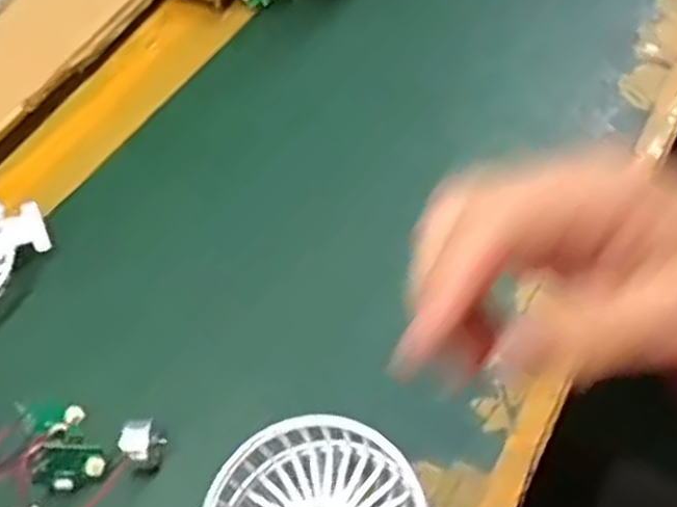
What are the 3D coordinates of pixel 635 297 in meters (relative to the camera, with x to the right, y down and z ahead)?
(0.077, 0.011, 0.207)

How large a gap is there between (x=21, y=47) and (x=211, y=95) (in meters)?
0.133

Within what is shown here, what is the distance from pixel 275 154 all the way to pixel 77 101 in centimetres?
14.7

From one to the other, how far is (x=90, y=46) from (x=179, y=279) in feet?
0.600

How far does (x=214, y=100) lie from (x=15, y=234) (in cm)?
20.4

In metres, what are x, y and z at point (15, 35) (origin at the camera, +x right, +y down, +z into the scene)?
(-0.224, -0.152, 0.581)

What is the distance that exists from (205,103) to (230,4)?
0.249ft

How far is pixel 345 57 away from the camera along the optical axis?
0.623 meters

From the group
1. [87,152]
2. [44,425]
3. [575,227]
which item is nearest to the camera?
[575,227]

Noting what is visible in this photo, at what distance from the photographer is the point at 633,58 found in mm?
542

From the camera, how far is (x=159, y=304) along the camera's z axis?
2.080ft

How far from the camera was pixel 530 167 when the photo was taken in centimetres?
21.5

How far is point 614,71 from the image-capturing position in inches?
20.92

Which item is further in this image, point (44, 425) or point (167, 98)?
point (167, 98)

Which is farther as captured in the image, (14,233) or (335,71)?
(335,71)

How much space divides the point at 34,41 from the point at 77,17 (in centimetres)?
3.5

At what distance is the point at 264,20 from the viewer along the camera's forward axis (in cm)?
61.0

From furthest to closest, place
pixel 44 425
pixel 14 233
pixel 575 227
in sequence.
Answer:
1. pixel 14 233
2. pixel 44 425
3. pixel 575 227

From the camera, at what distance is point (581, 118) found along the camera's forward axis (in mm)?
518

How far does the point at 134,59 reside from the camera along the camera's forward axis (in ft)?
1.996

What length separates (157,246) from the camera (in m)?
0.634

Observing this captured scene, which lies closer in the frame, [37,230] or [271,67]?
[37,230]

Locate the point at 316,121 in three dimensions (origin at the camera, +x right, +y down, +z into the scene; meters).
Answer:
(-0.016, -0.103, 0.630)
